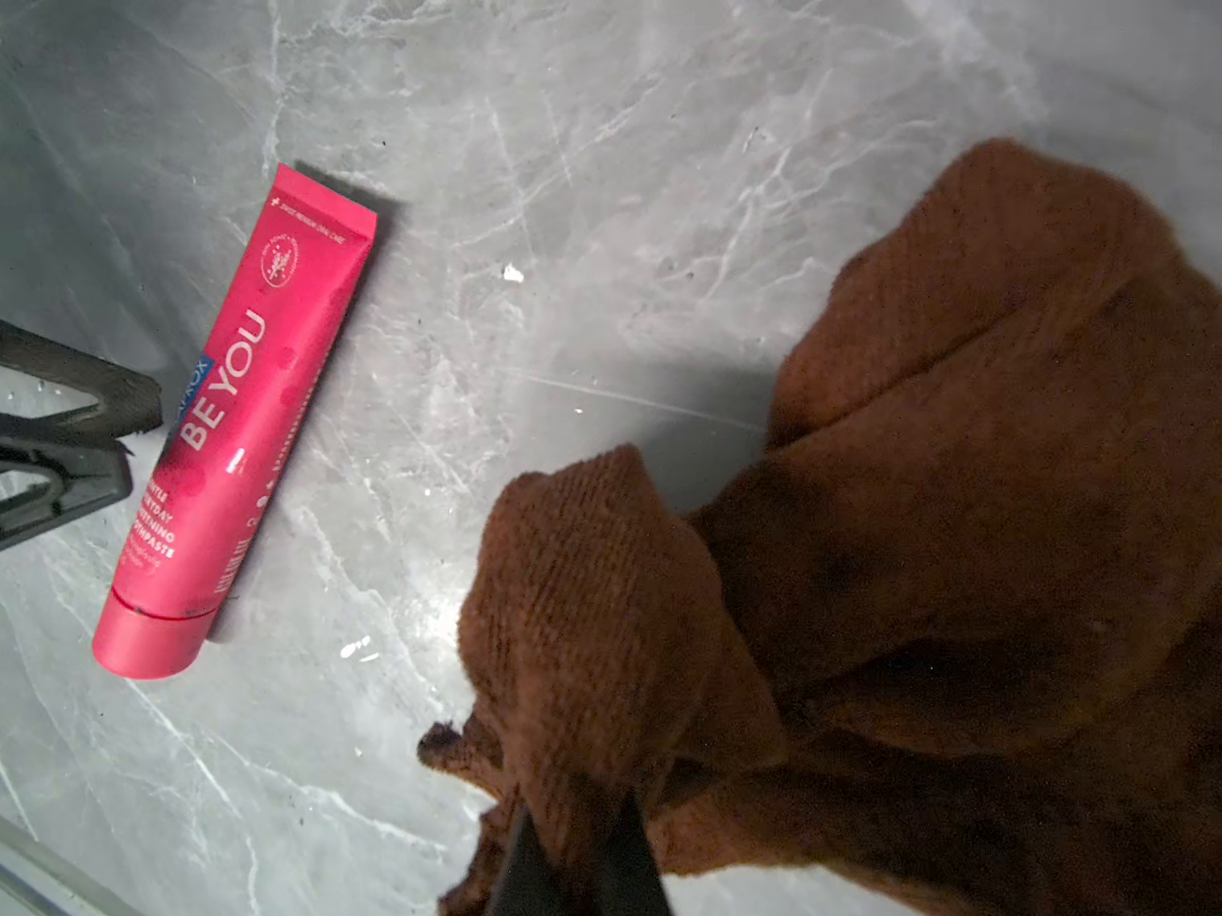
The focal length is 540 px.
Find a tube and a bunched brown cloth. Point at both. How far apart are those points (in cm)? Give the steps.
Tube: pixel (260, 403), depth ≈ 15.0 cm
Bunched brown cloth: pixel (937, 501), depth ≈ 10.2 cm
Difference across the image ≈ 15.5 cm
Depth difference = 15.0 - 10.2 = 4.8 cm
Distance = sqrt(difference across the image^2 + depth difference^2) = sqrt(15.5^2 + 4.8^2) = 16.2 cm
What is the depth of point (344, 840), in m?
0.171
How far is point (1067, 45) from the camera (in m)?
0.100
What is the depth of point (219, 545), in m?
0.164
